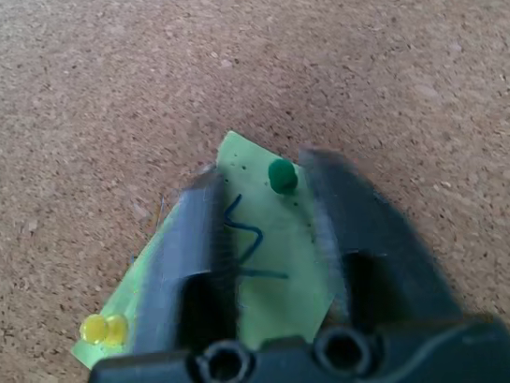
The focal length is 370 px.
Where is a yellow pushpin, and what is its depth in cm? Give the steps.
Location: (104, 331)
Endpoints: (79, 329), (127, 331)
Size in pixels = sqrt((127 - 79)**2 + (331 - 329)**2) = 48 px
Actual size ~ 1.2 cm
Distance from the camera = focal length * actual size / size in pixels = 370 * 1.2 / 48 = 9.2 cm
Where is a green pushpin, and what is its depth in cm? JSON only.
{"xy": [281, 171], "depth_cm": 10.5}
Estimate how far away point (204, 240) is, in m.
0.073
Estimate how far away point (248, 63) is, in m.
0.137
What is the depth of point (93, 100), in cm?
14.0
